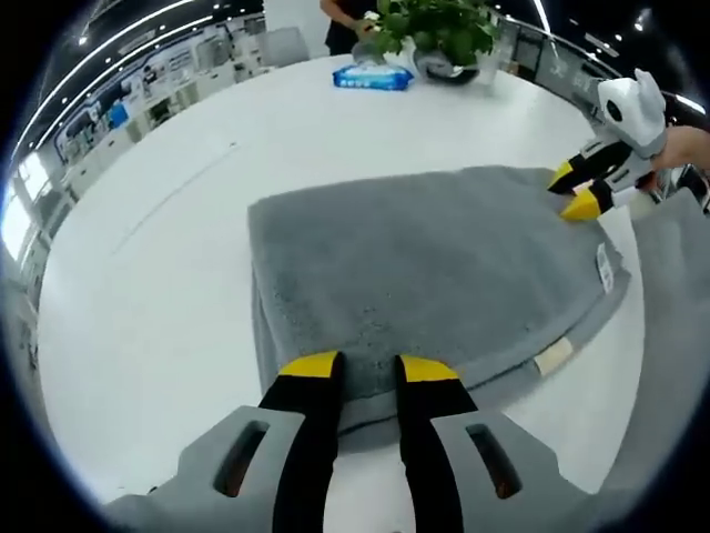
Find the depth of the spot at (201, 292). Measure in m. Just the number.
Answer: 0.147
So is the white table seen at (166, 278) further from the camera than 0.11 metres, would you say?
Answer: yes
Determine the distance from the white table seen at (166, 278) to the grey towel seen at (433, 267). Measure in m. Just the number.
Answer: 0.217
